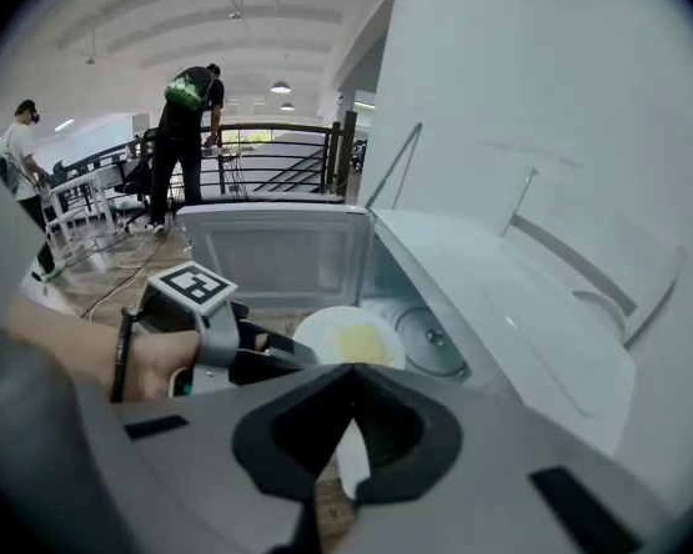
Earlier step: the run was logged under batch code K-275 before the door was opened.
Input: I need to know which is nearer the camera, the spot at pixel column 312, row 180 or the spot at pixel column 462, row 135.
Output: the spot at pixel column 462, row 135
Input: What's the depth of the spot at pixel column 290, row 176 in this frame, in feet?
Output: roughly 8.0 feet
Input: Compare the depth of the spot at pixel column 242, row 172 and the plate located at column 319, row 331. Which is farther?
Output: the spot at pixel column 242, row 172
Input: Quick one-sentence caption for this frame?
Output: A gripper camera view of a white plate with something flat and yellow on it, held by a second gripper in front of an open white microwave.
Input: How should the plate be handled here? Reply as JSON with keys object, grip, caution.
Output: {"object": "white plate", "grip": "pinch firmly at the rim", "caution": "keep it level so the yellow item doesn't slide off, and clear the open door"}
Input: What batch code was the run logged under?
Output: The run was logged under batch code K-275.
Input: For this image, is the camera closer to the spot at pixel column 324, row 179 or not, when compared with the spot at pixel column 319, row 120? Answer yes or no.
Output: yes
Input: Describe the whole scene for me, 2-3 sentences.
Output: In the foreground, a hand-held gripper with dark fingers faces an open white microwave, while another gripper with a square marker on it holds a white plate carrying something yellow. Behind are two people, a white table, cables on the floor and a dark railing. The room is bright, with white walls and hanging lamps.
